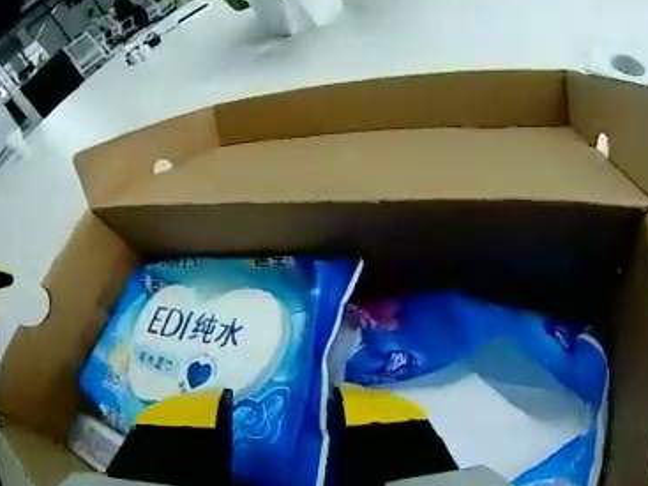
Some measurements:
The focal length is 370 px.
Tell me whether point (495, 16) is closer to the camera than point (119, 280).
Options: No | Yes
No

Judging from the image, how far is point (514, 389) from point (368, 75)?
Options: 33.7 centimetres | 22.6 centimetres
33.7 centimetres

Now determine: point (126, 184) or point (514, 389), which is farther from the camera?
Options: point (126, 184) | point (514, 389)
point (126, 184)

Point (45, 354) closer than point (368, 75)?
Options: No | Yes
Yes

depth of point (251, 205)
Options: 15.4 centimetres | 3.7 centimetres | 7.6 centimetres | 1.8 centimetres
15.4 centimetres

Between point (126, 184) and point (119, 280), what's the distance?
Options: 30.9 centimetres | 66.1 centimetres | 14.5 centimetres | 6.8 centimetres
6.8 centimetres

